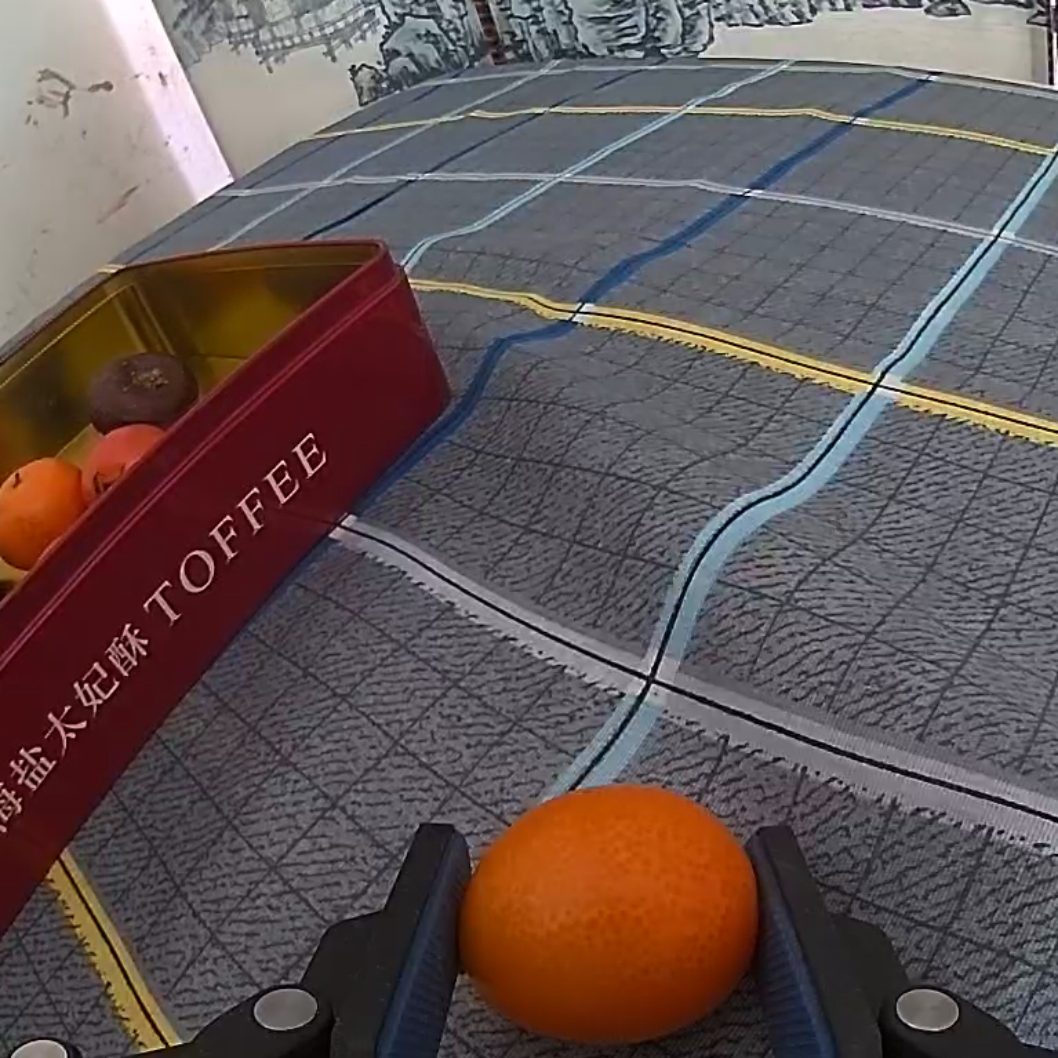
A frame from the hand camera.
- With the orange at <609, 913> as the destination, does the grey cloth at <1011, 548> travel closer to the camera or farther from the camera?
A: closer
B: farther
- A: closer
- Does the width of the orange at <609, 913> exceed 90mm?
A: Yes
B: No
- B: No
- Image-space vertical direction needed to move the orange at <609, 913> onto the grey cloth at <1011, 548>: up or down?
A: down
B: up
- B: up
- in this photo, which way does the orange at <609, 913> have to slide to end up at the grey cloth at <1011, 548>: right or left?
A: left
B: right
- B: right
